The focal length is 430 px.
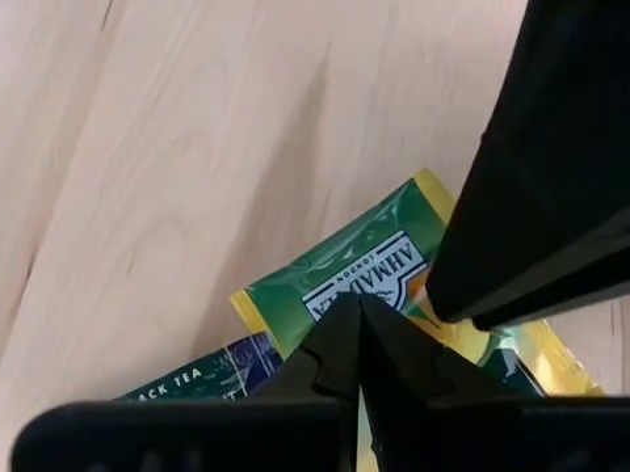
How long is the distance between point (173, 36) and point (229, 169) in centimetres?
5.0

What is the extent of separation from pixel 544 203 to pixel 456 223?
23 millimetres

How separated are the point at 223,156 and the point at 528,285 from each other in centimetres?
8.5

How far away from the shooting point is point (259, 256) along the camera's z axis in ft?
0.368

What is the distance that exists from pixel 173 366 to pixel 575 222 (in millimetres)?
94

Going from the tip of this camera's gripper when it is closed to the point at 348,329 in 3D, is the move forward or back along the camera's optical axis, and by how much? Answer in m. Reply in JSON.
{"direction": "back", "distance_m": 0.027}

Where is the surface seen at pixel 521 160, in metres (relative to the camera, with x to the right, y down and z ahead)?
(0.035, -0.013, 0.071)

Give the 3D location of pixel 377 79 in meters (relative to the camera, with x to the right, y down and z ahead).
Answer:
(0.018, -0.046, 0.125)

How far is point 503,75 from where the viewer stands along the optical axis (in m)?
0.123

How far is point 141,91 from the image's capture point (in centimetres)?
12.9

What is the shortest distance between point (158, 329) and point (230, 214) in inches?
1.38

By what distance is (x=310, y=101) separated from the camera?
125mm

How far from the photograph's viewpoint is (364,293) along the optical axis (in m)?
0.105

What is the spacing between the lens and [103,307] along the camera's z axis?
0.367 ft

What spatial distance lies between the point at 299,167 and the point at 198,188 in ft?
0.094

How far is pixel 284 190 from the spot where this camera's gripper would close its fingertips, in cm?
3.9

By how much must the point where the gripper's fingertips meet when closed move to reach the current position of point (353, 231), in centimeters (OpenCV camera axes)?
(-0.2, -2.0, 0.2)

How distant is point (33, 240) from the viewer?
11.9 cm

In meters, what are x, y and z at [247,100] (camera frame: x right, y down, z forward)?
(-0.020, -0.040, 0.126)

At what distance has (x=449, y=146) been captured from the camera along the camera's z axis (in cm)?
11.9

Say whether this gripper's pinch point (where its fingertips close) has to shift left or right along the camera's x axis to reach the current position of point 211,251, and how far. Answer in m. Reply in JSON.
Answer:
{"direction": "left", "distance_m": 0.040}

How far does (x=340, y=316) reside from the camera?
89 mm
